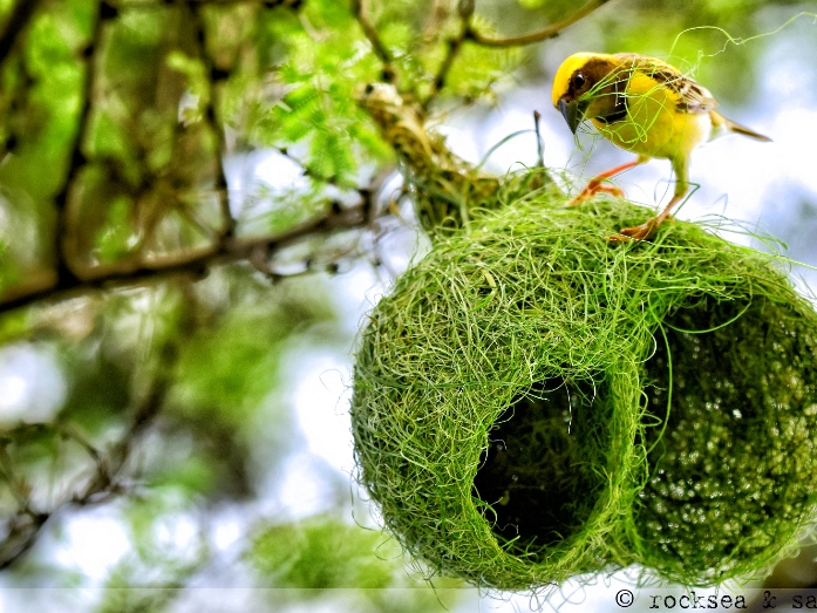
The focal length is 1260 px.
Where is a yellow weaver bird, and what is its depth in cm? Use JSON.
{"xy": [640, 116], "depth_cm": 65.6}
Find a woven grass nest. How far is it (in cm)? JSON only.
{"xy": [598, 403], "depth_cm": 68.8}
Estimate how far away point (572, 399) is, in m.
0.71
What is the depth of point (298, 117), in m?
0.76
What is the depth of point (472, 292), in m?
0.66
